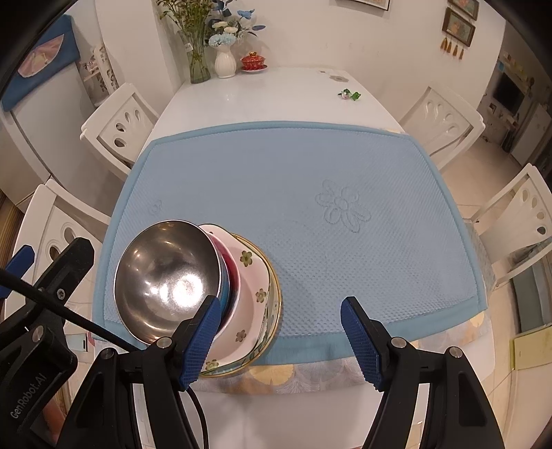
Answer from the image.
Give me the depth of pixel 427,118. 0.619 meters
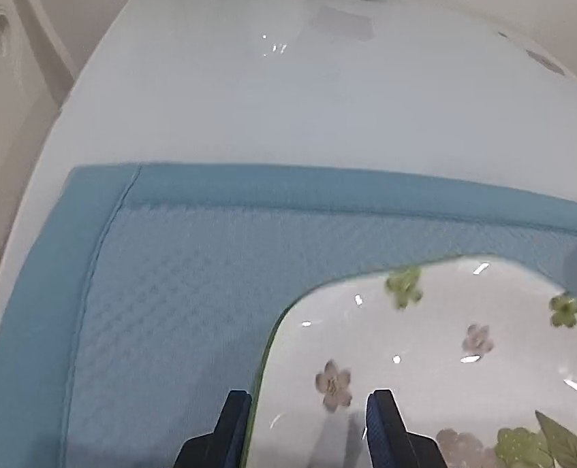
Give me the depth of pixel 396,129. 0.291 meters
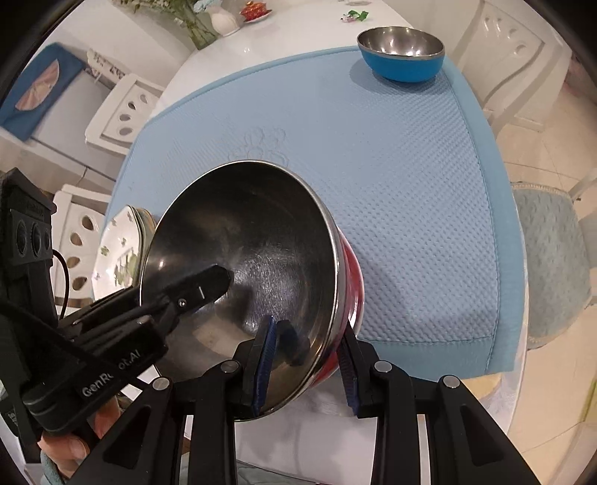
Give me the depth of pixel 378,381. 0.067 meters
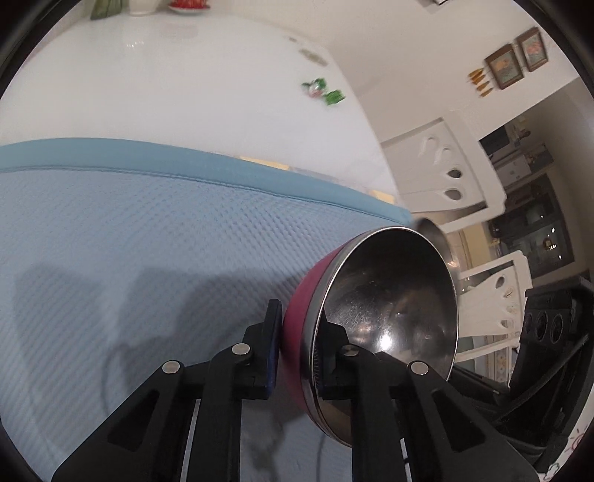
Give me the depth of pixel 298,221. 0.209 meters
